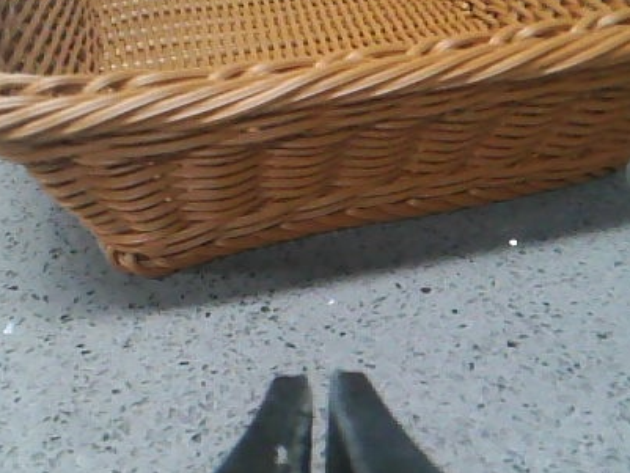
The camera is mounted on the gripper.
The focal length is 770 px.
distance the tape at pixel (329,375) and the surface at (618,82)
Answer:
Can't see any tape
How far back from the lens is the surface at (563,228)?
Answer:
9.3 inches
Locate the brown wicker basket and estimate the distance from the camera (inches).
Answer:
(344,76), 6.8 inches
